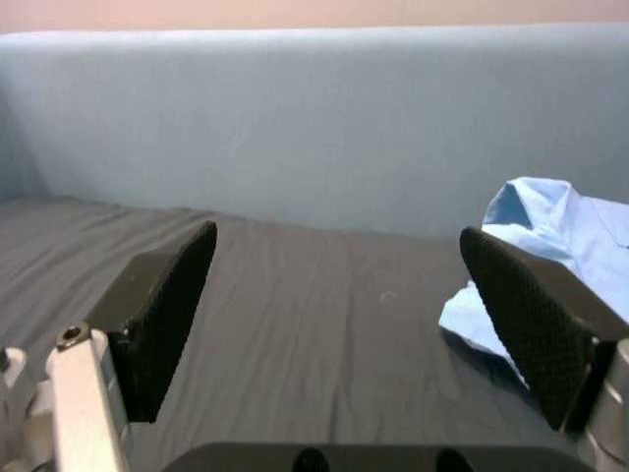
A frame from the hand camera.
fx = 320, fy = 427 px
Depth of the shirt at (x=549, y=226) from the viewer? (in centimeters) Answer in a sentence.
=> The depth is 45.2 centimetres.
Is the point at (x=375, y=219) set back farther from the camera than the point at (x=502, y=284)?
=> Yes.
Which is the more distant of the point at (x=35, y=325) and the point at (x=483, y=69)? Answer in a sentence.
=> The point at (x=483, y=69) is further.
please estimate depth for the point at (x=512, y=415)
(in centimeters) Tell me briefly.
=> Maybe 38.2 centimetres.
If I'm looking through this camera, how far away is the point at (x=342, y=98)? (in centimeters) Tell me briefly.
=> Somewhere near 78.0 centimetres.
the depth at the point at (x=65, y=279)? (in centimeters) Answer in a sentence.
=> The camera is 57.6 centimetres from the point at (x=65, y=279).
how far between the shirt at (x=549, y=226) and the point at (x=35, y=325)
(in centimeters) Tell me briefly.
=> Around 76.1 centimetres, point to point.
